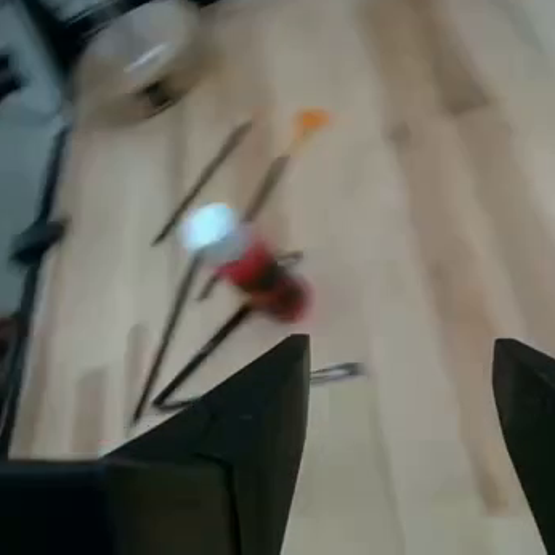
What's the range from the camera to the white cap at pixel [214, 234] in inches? 10.6 inches
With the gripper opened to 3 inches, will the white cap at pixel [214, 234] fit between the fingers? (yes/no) yes
